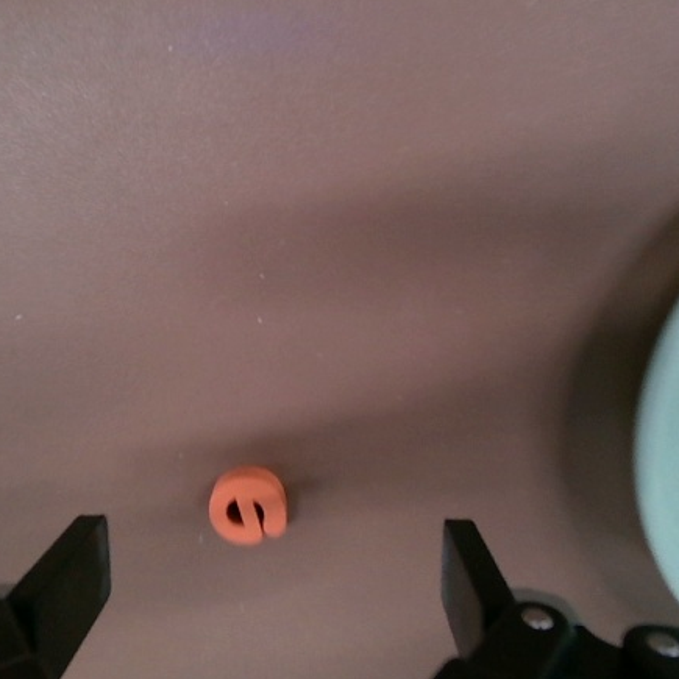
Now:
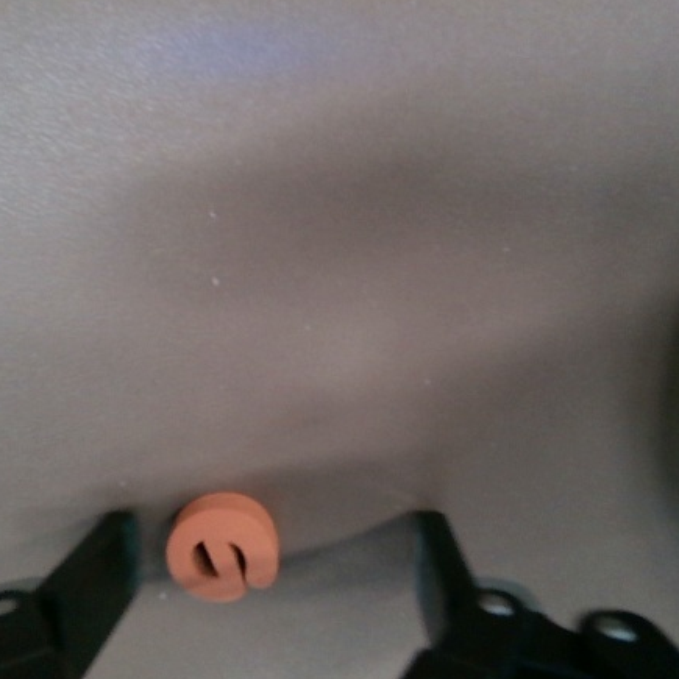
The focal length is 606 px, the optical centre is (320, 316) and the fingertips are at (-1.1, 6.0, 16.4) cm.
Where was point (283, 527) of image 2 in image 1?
[291, 493]
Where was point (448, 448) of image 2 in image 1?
[411, 443]
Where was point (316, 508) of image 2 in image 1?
[316, 480]
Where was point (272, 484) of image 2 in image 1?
[286, 462]
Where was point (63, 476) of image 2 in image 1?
[139, 447]
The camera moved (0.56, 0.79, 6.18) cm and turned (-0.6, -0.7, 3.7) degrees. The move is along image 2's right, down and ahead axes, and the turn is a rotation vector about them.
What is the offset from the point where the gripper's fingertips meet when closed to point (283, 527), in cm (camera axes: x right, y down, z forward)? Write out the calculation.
Same point in image 1: (291, 493)
Lens distortion: small
Without the rotation = (291, 493) rotated by (0.6, 0.7, -3.7) degrees = (310, 487)
Shift in y = 487 - 527 = -40 px
Pixels from centre = 487 - 316 = 171 px
Depth = (focal length * move down - pixels from centre * move ahead) / shift = (606 * 0.79 - 171 * 6.18) / (-40) = (478.74 - 1056.78) / (-40) = -578.04 / (-40) = 14.5 cm
Right of the camera = (x - centre x) * depth / focal length = (283 - 320) * 14.5 / 606 = -0.9 cm
Down from the camera = (y - centre y) * depth / focal length = (527 - 316) * 14.5 / 606 = 5.0 cm
From the fingertips = (right, down, depth) - fingertips = (-0.9, 5.0, 14.5) - (-1.1, 6.0, 16.4) = (0.2, -1.0, -1.9) cm
Is that point where the fingertips would close? maybe
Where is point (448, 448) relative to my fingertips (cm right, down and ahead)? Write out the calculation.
Same point in image 1: (411, 443)
Lens distortion: small
Without the rotation = (411, 443) rotated by (0.6, 0.7, -3.7) degrees = (426, 430)
Shift in x = 426 - 448 = -22 px
Pixels from centre = 426 - 320 = 106 px
Depth = (focal length * move right - pixels from centre * move ahead) / shift = (606 * 0.56 - 106 * 6.18) / (-22) = (339.36 - 655.08) / (-22) = -315.72 / (-22) = 14.4 cm
Right of the camera = (x - centre x) * depth / focal length = (448 - 320) * 14.4 / 606 = 3.0 cm
Down from the camera = (y - centre y) * depth / focal length = (448 - 316) * 14.4 / 606 = 3.1 cm
From the fingertips = (right, down, depth) - fingertips = (3.0, 3.1, 14.4) - (-1.1, 6.0, 16.4) = (4.1, -2.9, -2.0) cm
Is that point where the fingertips would close? no
